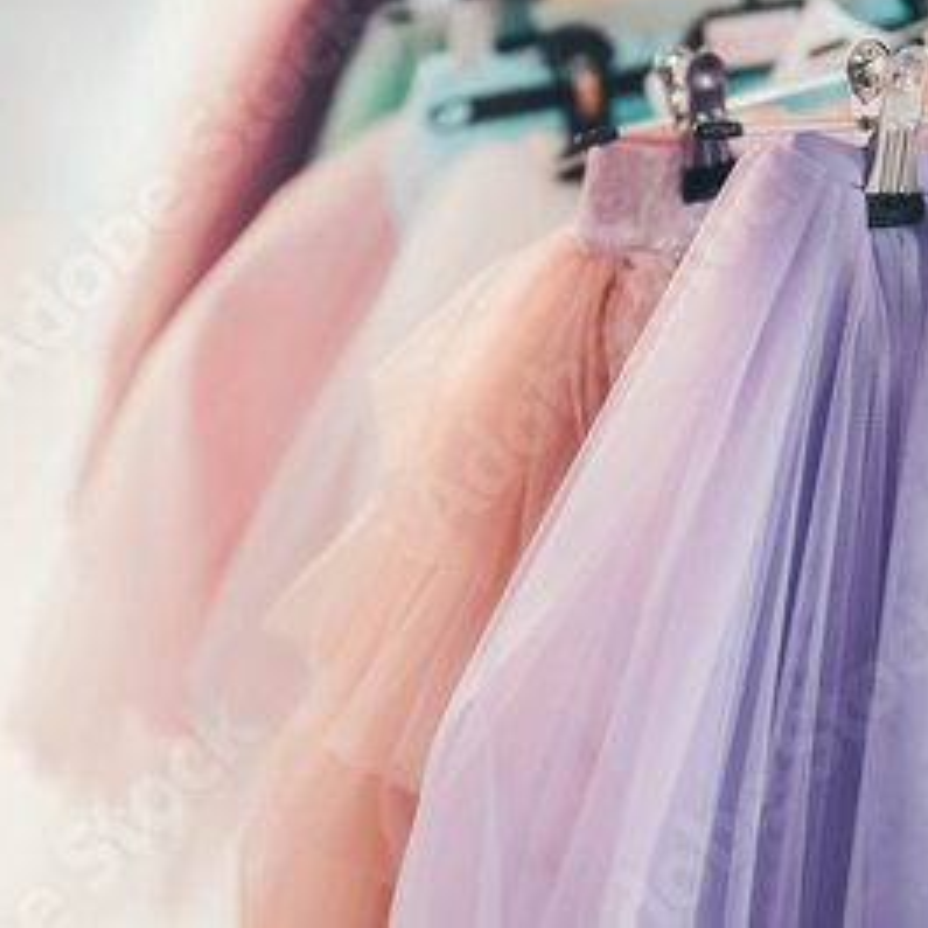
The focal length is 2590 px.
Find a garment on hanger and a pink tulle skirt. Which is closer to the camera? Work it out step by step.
Garment on hanger: pixel (201, 460), depth ≈ 135.5 cm
Pink tulle skirt: pixel (432, 562), depth ≈ 97.7 cm
Comparison: 97.7 < 135.5
Answer: pink tulle skirt
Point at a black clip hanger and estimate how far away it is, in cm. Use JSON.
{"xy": [894, 134], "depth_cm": 86.2}
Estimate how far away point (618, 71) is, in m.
1.166
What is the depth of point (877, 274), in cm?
87.6
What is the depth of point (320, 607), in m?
1.036
